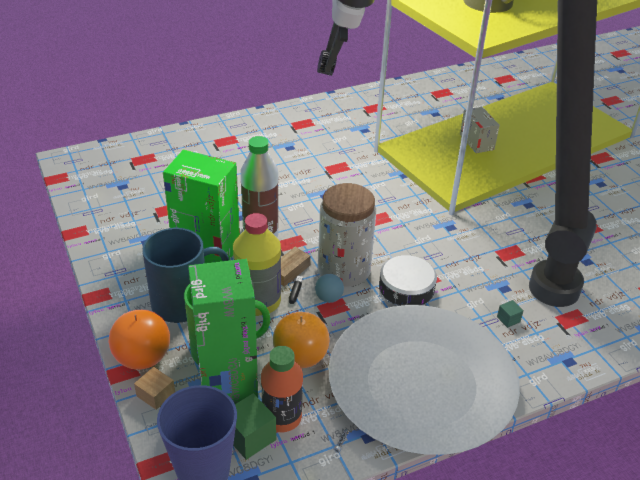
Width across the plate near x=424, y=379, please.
25.0 centimeters

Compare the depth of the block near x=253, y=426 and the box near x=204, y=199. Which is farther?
The box

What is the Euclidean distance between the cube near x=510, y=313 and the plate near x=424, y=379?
17.1 centimeters

